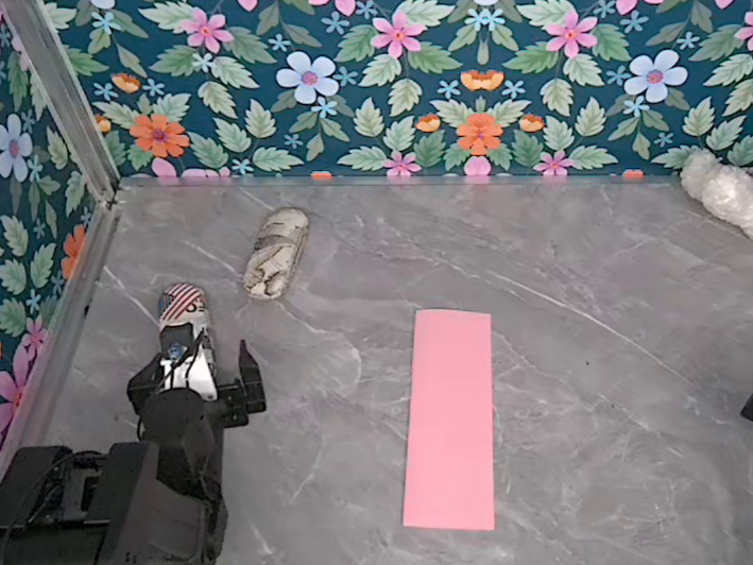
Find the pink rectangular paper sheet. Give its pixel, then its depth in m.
(449, 476), 0.921 m
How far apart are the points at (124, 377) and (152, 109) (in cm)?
40.5
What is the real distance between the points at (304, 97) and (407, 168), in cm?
20.5
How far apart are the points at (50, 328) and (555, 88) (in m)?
0.807
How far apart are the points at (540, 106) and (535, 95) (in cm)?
2.4
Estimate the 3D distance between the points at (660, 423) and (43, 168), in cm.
91.1
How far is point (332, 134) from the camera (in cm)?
119.3
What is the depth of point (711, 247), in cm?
114.3
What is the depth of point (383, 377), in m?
1.009
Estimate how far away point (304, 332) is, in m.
1.055
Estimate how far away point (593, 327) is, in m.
1.058
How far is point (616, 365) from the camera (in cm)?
102.4
